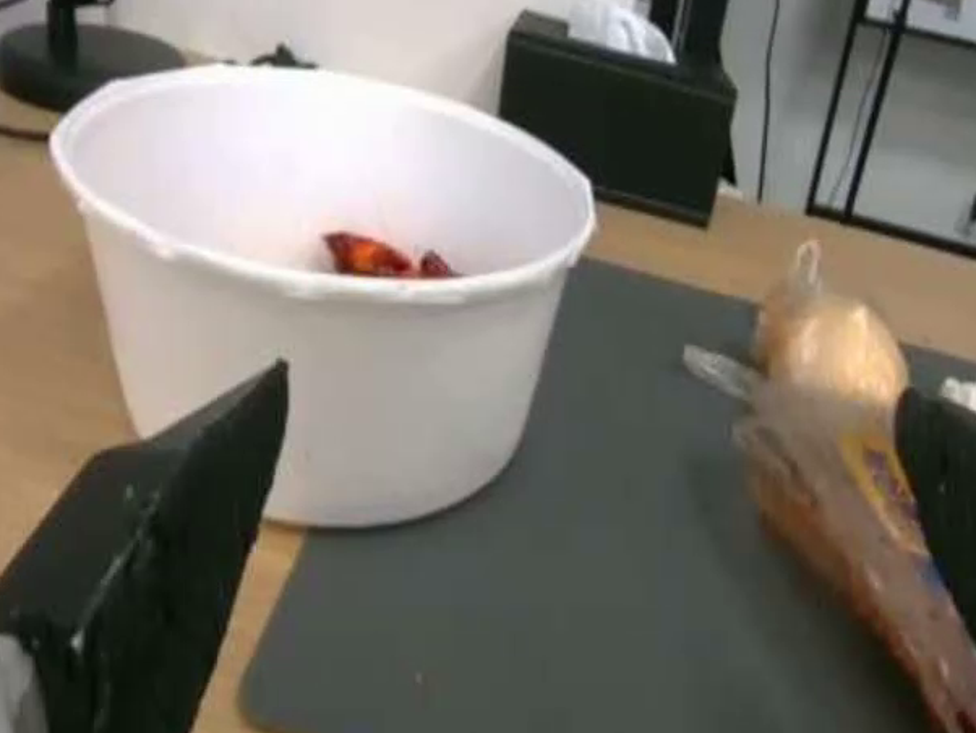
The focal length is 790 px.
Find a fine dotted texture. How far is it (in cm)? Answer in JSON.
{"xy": [590, 642], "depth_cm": 30.1}
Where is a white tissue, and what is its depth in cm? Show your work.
Location: (602, 23)
Endpoints: (571, 11), (667, 39)
Span in the image = sqrt((667 - 571)^2 + (39 - 11)^2) = 100 px
Physical span ≈ 9.0 cm
Distance = focal length * physical span / span in the image = 790 * 9.0 / 100 = 71.1 cm
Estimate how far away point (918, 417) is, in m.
0.12
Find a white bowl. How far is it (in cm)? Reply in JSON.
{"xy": [213, 177], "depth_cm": 40.4}
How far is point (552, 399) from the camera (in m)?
0.43
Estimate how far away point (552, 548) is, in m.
0.34
